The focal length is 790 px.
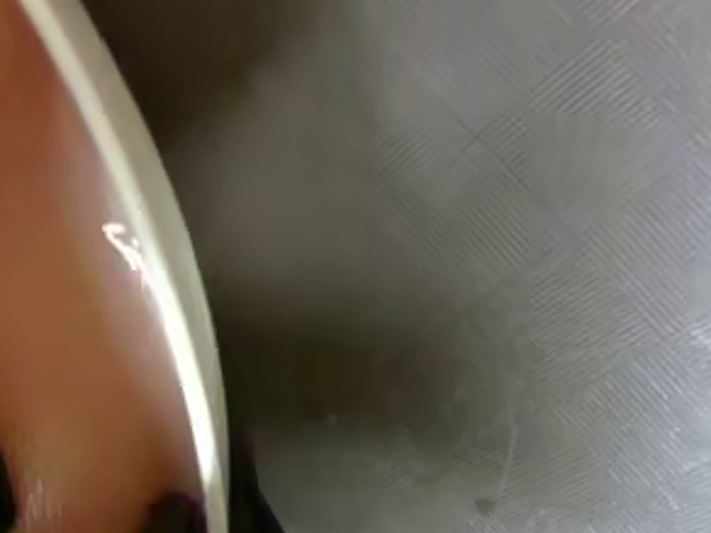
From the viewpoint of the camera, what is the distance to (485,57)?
2.88 inches

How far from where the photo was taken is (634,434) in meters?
0.084

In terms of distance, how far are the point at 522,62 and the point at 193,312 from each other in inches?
1.48

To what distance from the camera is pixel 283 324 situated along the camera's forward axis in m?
0.088

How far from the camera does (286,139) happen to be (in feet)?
0.262

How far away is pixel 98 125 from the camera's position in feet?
0.241

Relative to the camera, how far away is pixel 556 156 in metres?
0.075

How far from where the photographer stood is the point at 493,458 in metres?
0.089

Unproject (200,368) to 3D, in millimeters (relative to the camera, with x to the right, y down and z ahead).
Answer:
(-15, 10, 74)

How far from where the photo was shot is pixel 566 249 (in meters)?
0.078

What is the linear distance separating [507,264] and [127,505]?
5.1 cm

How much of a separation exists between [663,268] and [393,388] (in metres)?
0.029

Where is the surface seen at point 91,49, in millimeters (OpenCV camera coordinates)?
(-25, -21, 71)

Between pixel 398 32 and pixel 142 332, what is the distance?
0.040 metres

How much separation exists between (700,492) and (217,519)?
4.7 centimetres

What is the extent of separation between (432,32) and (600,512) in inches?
2.05

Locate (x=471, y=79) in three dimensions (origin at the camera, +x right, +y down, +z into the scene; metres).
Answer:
(0.010, -0.017, 0.074)

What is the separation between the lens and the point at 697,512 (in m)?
0.086
